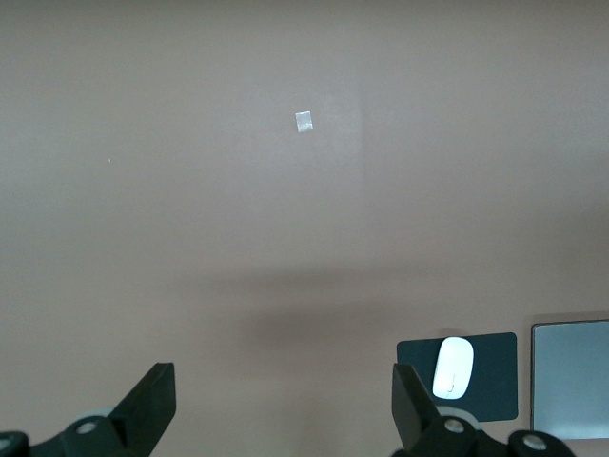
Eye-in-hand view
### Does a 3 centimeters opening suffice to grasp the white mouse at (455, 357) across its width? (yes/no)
no

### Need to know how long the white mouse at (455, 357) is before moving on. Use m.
0.112 meters

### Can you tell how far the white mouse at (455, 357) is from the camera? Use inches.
24.5 inches

